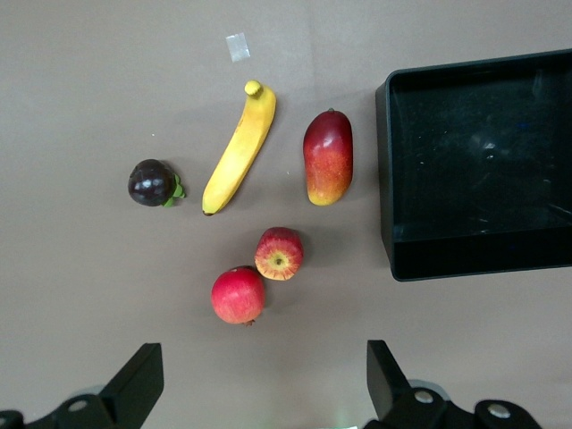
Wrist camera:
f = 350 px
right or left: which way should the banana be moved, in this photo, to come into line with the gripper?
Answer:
right
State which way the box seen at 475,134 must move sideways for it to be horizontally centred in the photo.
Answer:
left
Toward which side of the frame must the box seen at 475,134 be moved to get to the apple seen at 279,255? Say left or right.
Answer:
left
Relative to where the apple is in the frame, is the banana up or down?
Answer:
up
